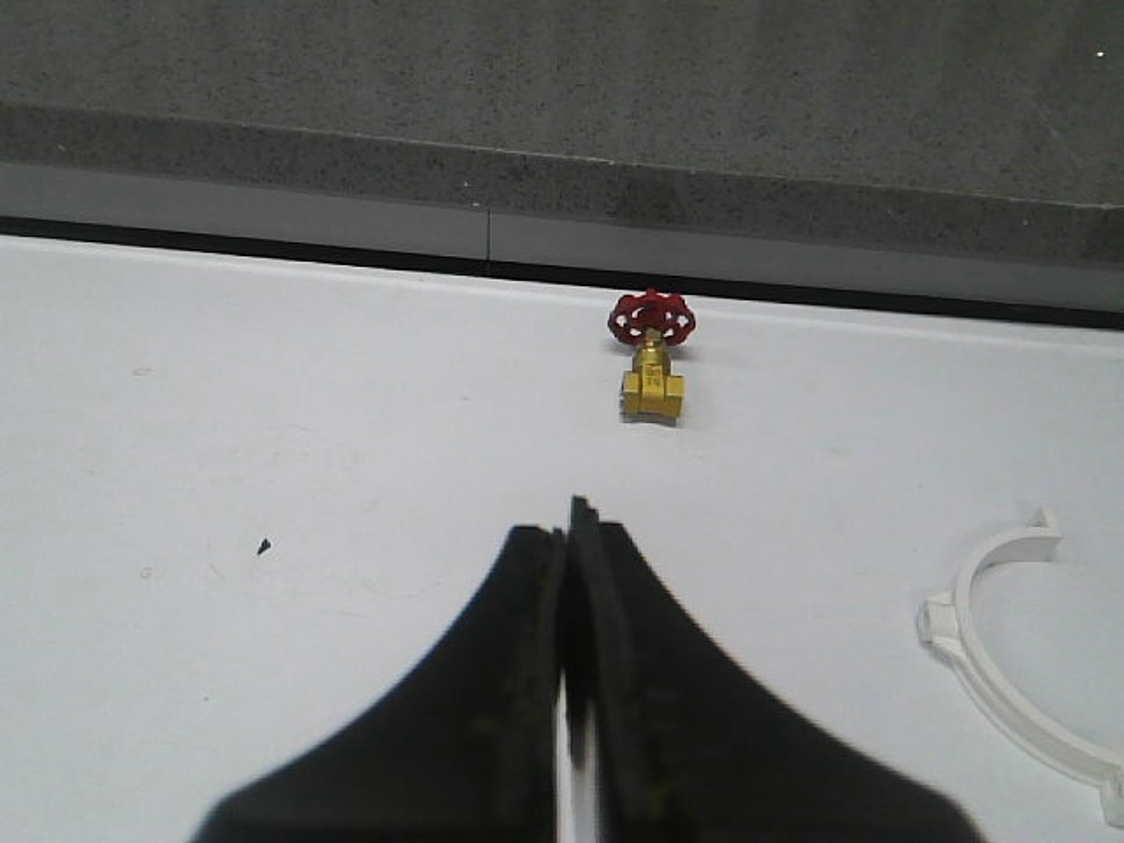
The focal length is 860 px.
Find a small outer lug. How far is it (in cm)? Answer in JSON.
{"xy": [945, 624], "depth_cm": 39.1}
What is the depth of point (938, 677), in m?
0.38
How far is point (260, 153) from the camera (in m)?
0.52
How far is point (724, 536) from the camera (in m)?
0.43
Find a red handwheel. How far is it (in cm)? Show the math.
Location: (661, 311)
Edges: (610, 317), (694, 317)
Apparent span = 694 - 610 = 84 px
Real span ≈ 5.2 cm
Distance from the camera = focal length × real span / apparent span = 860 × 5.2 / 84 = 53.2 cm
